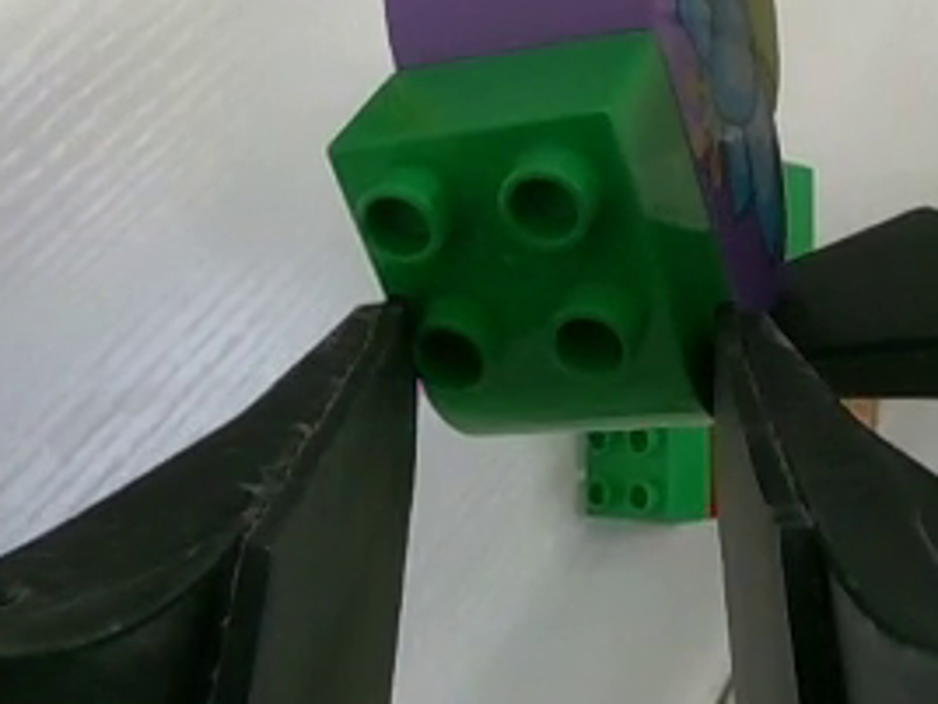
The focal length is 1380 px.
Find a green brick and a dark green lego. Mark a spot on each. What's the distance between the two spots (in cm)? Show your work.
Green brick: pixel (523, 187), depth ≈ 13.7 cm
Dark green lego: pixel (649, 474), depth ≈ 39.6 cm
Difference in the image plane ≈ 8.8 cm
Depth difference = 39.6 - 13.7 = 25.9 cm
Total distance = √(difference in the image plane² + depth difference²) = √(8.8² + 25.9²) = 27.4 cm
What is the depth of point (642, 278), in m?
0.140
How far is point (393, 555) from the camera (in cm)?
13.3
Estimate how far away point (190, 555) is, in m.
0.082
